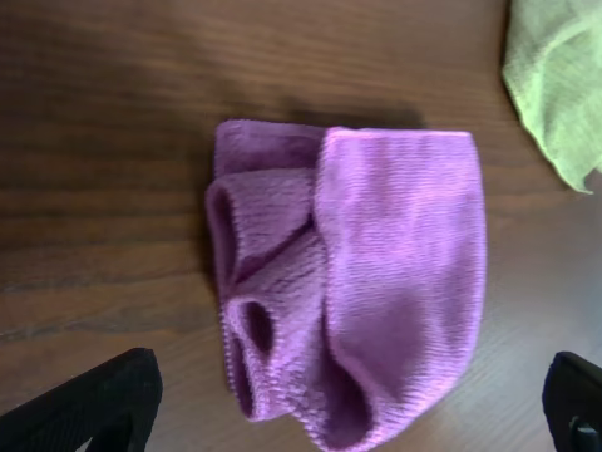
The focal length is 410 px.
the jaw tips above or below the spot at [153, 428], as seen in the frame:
above
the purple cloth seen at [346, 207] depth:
0.18 metres
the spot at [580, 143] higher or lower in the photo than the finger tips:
higher
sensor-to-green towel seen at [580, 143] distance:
0.42 metres
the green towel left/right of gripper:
right
